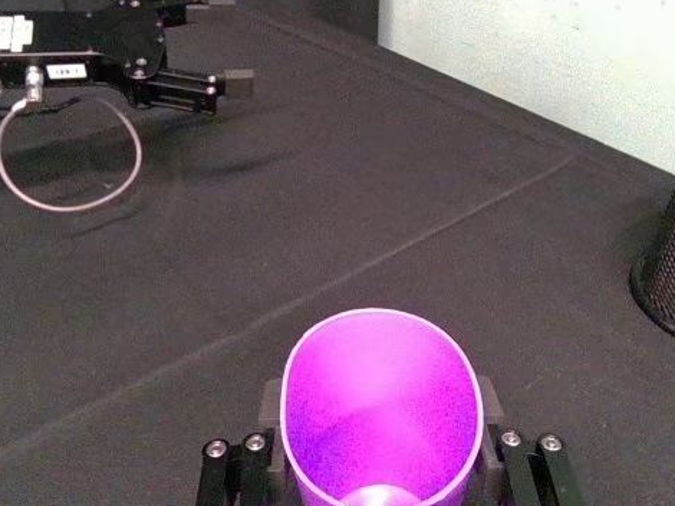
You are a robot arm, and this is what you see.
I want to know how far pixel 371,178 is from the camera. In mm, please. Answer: 423 mm
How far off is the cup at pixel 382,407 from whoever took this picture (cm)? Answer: 17.4 cm
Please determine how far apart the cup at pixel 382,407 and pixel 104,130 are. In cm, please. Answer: 40.4 cm
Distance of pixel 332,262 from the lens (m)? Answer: 0.348 m
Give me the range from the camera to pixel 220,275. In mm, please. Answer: 338 mm
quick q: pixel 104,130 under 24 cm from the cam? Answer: No
